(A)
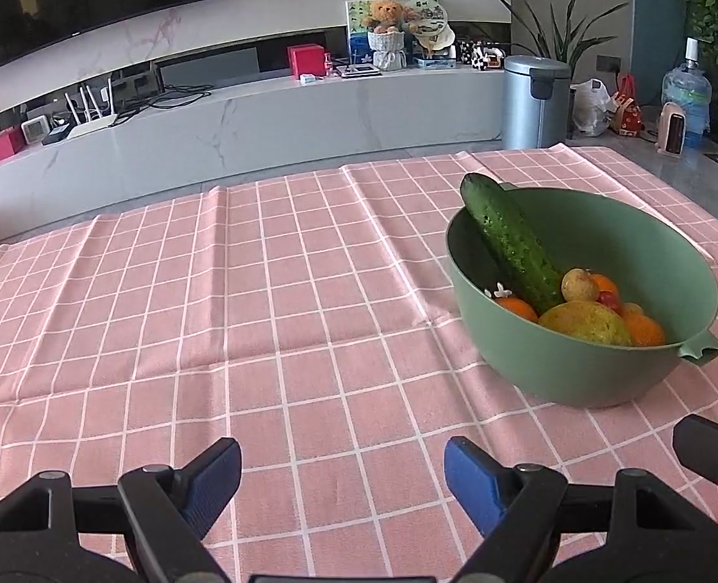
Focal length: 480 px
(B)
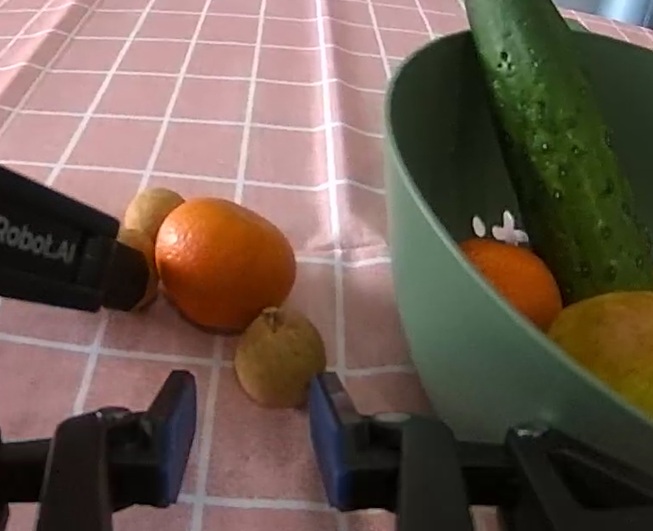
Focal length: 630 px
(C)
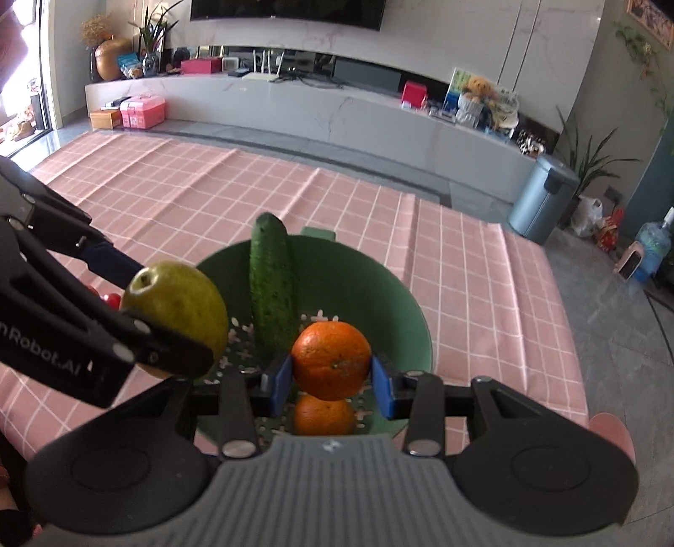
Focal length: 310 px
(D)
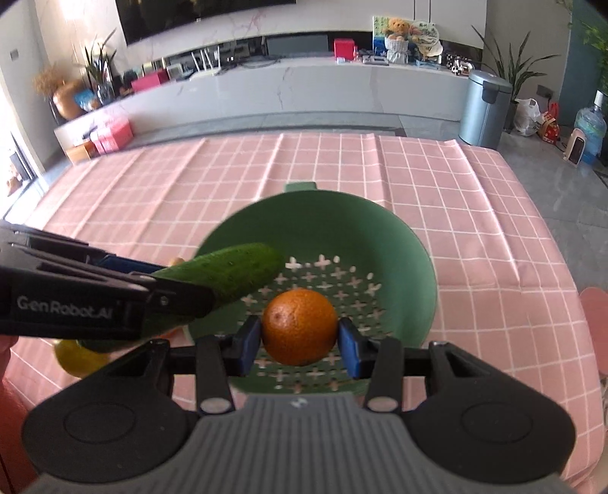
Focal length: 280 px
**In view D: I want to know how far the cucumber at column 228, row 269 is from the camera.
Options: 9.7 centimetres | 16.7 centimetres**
16.7 centimetres

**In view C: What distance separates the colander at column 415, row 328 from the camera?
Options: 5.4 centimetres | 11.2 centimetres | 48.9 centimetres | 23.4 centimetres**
23.4 centimetres

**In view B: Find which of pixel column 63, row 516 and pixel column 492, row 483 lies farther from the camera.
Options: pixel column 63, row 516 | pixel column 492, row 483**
pixel column 492, row 483

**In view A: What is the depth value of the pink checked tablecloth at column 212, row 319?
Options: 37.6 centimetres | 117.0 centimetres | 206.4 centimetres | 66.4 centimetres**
37.6 centimetres

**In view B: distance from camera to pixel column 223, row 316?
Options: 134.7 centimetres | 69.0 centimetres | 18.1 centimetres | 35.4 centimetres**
18.1 centimetres

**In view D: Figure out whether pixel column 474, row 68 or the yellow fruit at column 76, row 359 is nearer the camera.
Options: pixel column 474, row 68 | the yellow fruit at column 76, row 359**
the yellow fruit at column 76, row 359

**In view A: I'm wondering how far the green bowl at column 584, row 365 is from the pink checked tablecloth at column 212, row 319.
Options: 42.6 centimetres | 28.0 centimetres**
28.0 centimetres

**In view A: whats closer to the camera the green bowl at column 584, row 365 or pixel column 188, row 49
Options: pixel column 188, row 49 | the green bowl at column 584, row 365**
the green bowl at column 584, row 365

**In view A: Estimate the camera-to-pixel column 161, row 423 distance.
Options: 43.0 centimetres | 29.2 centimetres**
29.2 centimetres

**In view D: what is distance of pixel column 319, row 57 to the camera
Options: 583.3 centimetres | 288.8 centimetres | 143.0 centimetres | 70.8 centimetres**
143.0 centimetres

